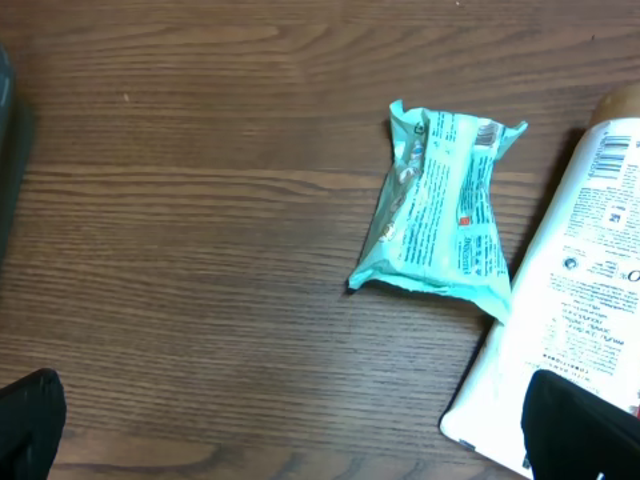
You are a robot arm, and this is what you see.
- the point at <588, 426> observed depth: 72 mm
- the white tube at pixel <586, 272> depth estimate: 218 mm
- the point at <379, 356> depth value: 233 mm
